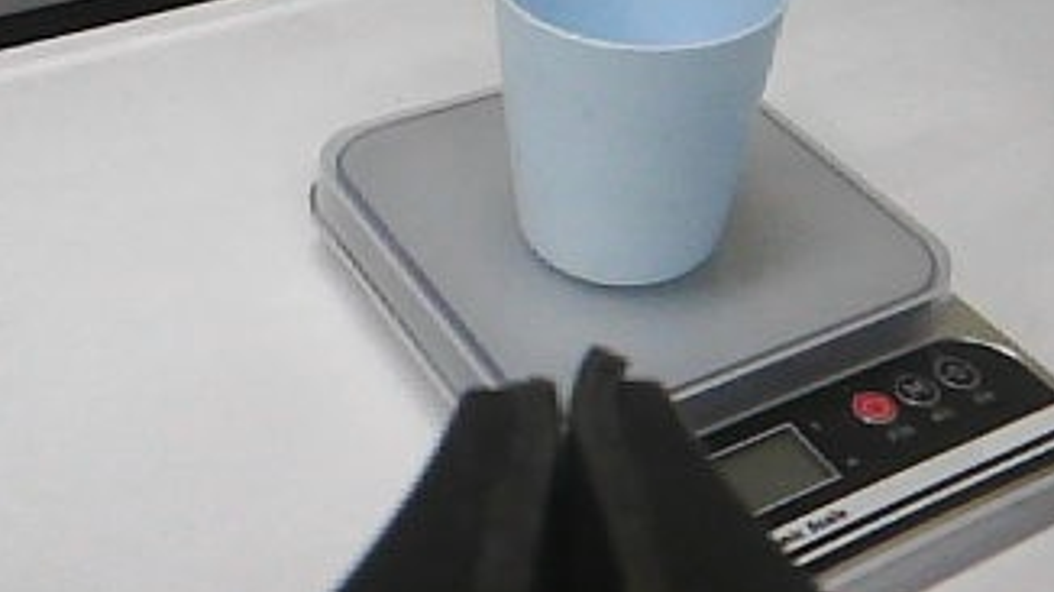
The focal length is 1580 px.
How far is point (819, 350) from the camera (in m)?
0.417
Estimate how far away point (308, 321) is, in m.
0.467
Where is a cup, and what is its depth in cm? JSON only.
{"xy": [638, 8], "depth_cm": 44.5}
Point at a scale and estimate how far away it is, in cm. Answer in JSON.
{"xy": [884, 428], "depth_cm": 41.0}
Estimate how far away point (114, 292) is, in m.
0.475
